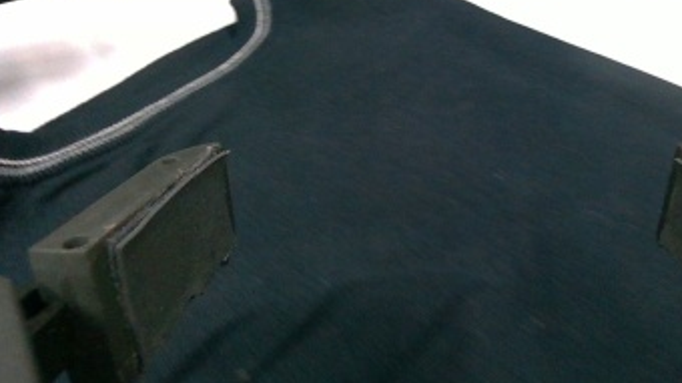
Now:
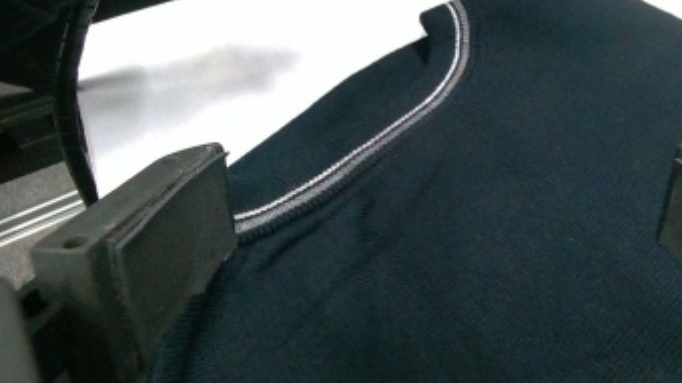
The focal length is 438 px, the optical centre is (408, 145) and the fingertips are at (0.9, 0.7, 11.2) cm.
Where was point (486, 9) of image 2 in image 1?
out of view
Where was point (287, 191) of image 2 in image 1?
[76, 140]
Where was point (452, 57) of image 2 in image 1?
[252, 32]
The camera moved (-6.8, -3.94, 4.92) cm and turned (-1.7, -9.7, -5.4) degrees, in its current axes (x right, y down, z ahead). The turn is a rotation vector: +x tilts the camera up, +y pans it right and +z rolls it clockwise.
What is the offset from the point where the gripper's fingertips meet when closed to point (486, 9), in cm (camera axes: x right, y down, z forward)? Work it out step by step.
Match in image 1: out of view, so can't triangulate
Estimated depth ≈ 26.3 cm
Right of the camera = (x − centre x) × depth ÷ focal length = (486 − 408) × 26.3 ÷ 438 = 4.7 cm
Down from the camera = (y − centre y) × depth ÷ focal length = (9 − 145) × 26.3 ÷ 438 = -8.2 cm
Offset = (right, down, depth) − fingertips = (4.7, -8.2, 26.3) − (0.9, 0.7, 11.2) = (3.8, -8.9, 15.1) cm
Would the fingertips close on that exact spot? no
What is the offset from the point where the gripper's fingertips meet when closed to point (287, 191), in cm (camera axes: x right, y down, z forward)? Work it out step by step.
Match in image 1: (76, 140)
Lens distortion: small
Corrected for the turn = (76, 140) rotated by (1.7, 9.7, 5.4) degrees = (182, 103)
Parallax in x = 182 − 287 = -105 px
Pixels from centre = 182 − 408 = -226 px
Depth = (focal length × move right − pixels from centre × move ahead) ÷ parallax = (438 × (-6.8) − (-226) × 4.92) ÷ (-105) = (-2978.4 − (-1111.92)) ÷ (-105) = -1866.48 ÷ (-105) = 17.8 cm
Right of the camera = (x − centre x) × depth ÷ focal length = (287 − 408) × 17.8 ÷ 438 = -4.9 cm
Down from the camera = (y − centre y) × depth ÷ focal length = (191 − 145) × 17.8 ÷ 438 = 1.9 cm
Offset = (right, down, depth) − fingertips = (-4.9, 1.9, 17.8) − (0.9, 0.7, 11.2) = (-5.8, 1.2, 6.6) cm
Would the fingertips close on that exact spot? no
